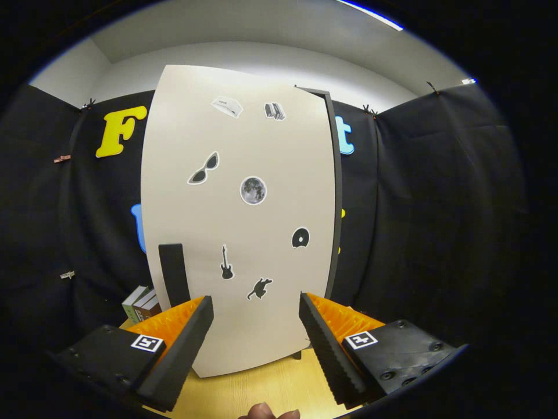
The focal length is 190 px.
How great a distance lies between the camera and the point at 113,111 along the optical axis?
1.989 ft

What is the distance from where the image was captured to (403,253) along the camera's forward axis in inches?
37.05

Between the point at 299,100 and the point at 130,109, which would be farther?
the point at 130,109

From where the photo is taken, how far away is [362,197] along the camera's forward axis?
3.565 ft

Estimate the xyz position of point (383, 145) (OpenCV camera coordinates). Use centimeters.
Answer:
(68.8, -46.9, 103.3)

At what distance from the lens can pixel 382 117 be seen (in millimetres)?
984

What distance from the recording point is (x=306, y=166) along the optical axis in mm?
366

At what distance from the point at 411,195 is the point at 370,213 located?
0.307 meters

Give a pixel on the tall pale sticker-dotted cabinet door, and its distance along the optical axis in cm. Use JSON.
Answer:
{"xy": [239, 221], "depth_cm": 29.7}

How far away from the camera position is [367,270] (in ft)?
3.822

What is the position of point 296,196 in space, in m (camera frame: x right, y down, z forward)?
(0.033, -0.028, 0.355)

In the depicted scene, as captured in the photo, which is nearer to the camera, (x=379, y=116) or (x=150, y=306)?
(x=150, y=306)

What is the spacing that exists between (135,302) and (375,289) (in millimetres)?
1365

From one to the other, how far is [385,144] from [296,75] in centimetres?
75.9

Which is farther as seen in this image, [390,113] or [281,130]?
[390,113]

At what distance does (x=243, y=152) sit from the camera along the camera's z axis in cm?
29.4

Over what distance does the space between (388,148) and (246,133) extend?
1080mm

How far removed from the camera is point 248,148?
0.977ft
